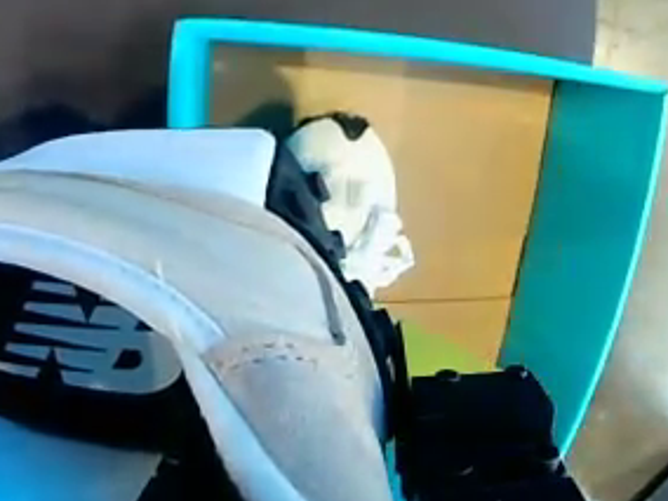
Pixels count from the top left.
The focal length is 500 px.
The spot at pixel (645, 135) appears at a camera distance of 27.9 cm.
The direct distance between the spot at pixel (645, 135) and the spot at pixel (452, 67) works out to 16.0 cm.
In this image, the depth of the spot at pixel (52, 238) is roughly 7.7 cm.
